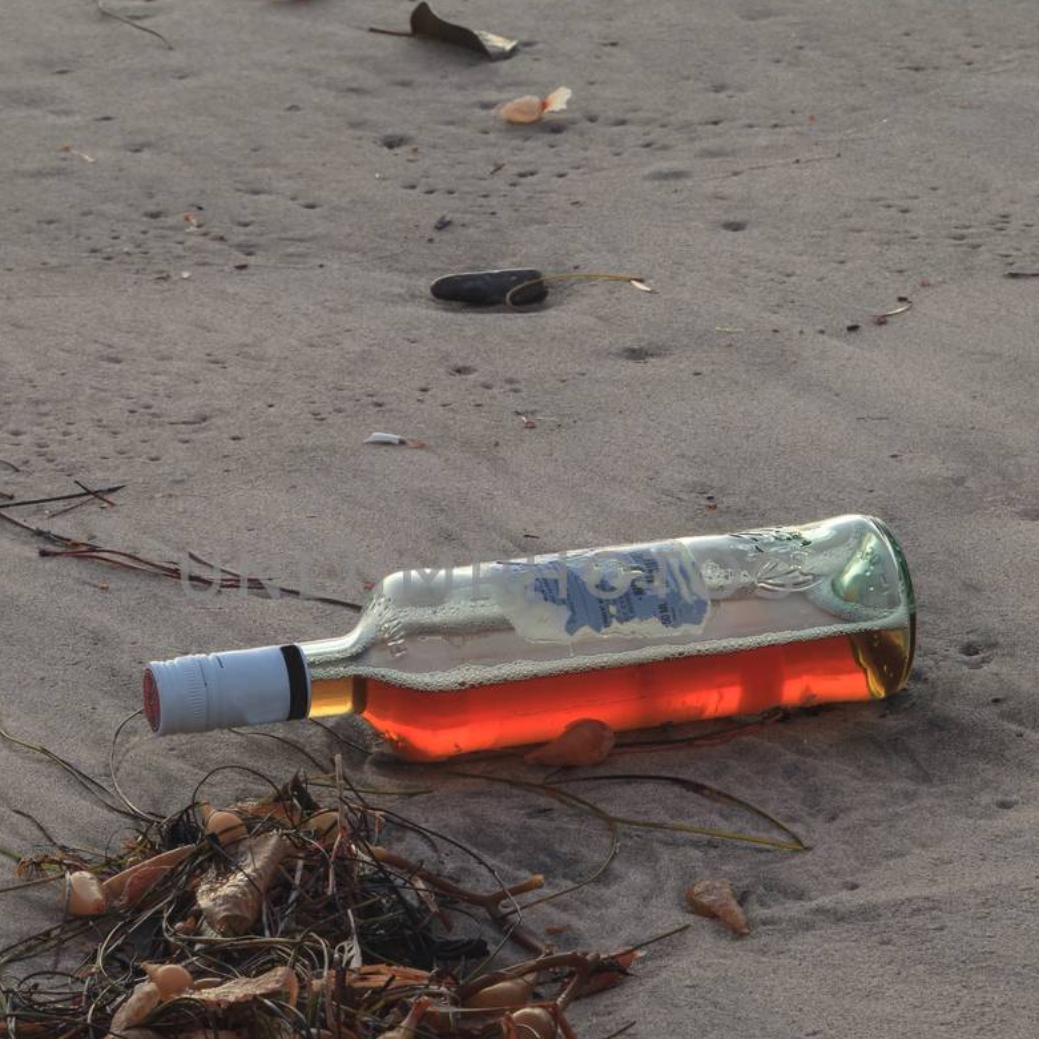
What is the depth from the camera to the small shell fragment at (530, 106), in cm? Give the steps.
Edges: (499, 116), (571, 97)
Real size across the view ≈ 3.7 cm
Size in pixels = sqrt((571 - 499)^2 + (116 - 97)^2) = 74 px
Focal length ≈ 4940 px
Depth = focal length * real size / size in pixels = 4940 * 3.7 / 74 = 247.0 cm
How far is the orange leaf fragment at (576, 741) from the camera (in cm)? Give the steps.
Edges: (526, 754), (611, 751)
Real size across the view ≈ 3.1 cm
Size in pixels = sqrt((611 - 526)^2 + (754 - 751)^2) = 85 px
Depth = focal length * real size / size in pixels = 4940 * 3.1 / 85 = 180.2 cm
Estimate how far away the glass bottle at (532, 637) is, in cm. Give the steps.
Edges: (142, 700), (917, 603)
Real size across the view ≈ 29.0 cm
Size in pixels = sqrt((917 - 142)^2 + (700 - 603)^2) = 781 px
Depth = focal length * real size / size in pixels = 4940 * 29.0 / 781 = 183.4 cm
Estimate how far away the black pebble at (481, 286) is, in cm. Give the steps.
Edges: (429, 288), (548, 288)
Real size across the view ≈ 5.4 cm
Size in pixels = 548 - 429 = 119 px
Depth = focal length * real size / size in pixels = 4940 * 5.4 / 119 = 224.2 cm
